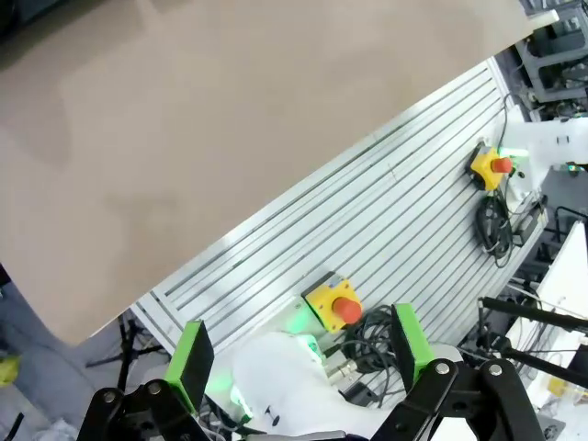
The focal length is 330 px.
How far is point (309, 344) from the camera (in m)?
0.57
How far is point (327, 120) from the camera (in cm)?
42.6
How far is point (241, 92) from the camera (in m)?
0.38
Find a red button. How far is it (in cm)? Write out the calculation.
Location: (345, 308)
Edge pixels: (336, 298), (358, 319)
Apparent size = sqrt((358 - 336)^2 + (319 - 298)^2) = 30 px
Actual size ≈ 5.0 cm
Depth = focal length * actual size / apparent size = 330 * 5.0 / 30 = 55.0 cm
